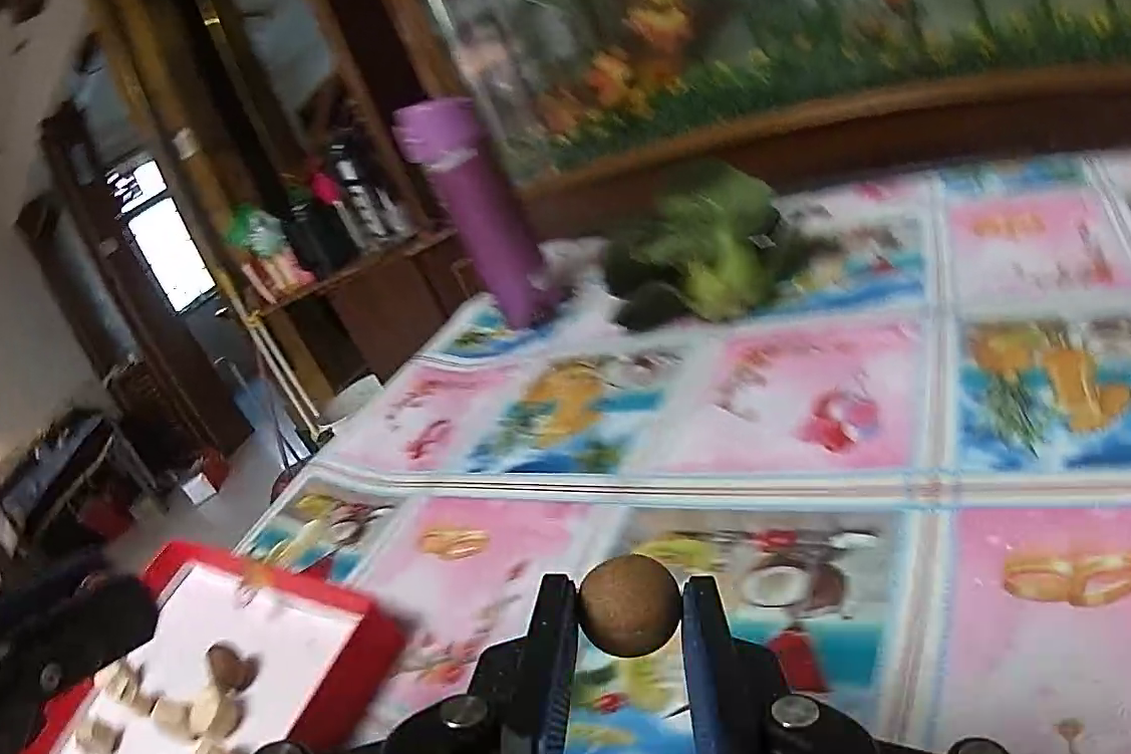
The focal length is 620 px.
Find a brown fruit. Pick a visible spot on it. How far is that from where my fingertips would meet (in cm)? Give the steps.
Where the fingertips would meet: at (633, 603), depth ≈ 12.9 cm
Brown fruit: at (626, 598), depth ≈ 11.3 cm
Forward = object depth − fingertip depth = 11.3 − 12.9 = -1.6 cm
Right of the fingertips ≈ -0.1 cm
Down from the fingertips ≈ -0.6 cm
Total distance = √(forward² + right² + down²) = √((-1.6)² + (-0.1)² + (-0.6)²) = 1.7 cm
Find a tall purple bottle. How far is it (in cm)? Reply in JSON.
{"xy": [437, 132], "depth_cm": 44.4}
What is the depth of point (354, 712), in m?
0.232
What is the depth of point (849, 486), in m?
0.242
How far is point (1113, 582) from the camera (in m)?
0.154
